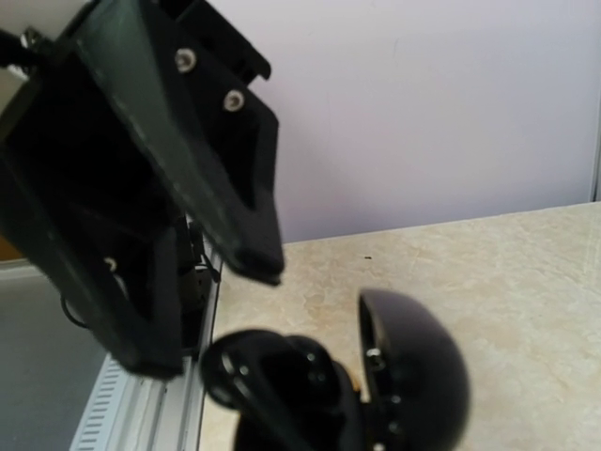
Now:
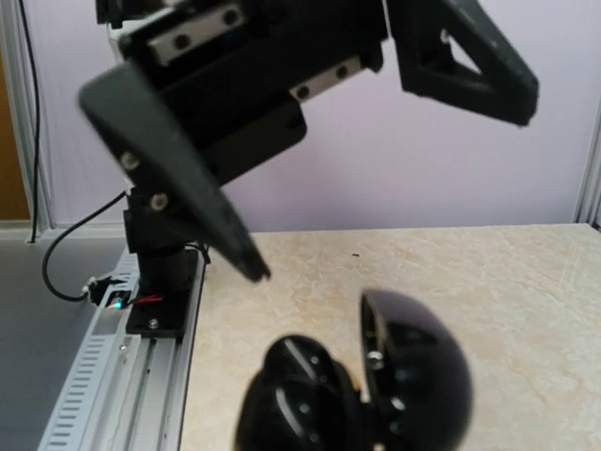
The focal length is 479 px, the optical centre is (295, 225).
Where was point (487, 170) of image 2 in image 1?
[495, 158]
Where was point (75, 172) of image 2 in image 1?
hidden
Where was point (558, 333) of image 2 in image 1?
[577, 315]
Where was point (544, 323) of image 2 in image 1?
[562, 307]
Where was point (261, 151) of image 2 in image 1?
moved
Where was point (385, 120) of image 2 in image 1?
[385, 120]
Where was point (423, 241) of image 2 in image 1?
[435, 237]
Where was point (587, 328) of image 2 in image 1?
out of view
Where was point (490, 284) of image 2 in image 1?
[506, 273]
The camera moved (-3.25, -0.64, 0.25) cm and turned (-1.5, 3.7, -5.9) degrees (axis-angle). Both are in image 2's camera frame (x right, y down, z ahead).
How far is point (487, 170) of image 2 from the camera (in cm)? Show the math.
Match in image 1: (495, 158)
Lens distortion: too large to triangulate
Depth by eye ≈ 83.6 cm
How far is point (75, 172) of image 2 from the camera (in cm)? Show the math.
Match in image 1: hidden, so can't triangulate
Depth by eye ≈ 76.8 cm
